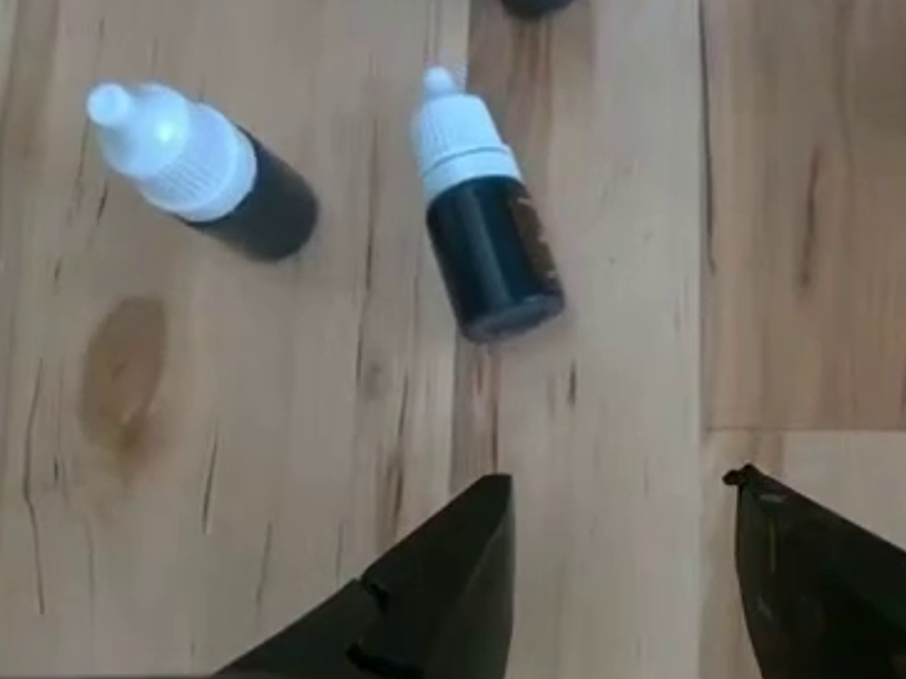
Side of the small black-bodied food coloring bottle at column 207, row 175 with respect to the end effector: left or right?
a: left b: right
a
I need the approach-axis distance from the fingertips to the small black-bodied food coloring bottle at column 207, row 175.
1.1 inches
Seen from my wrist camera, is the small black-bodied food coloring bottle at column 207, row 175 above or below my line, and how far?
a: down: 1.6 inches b: up: 1.6 inches
b
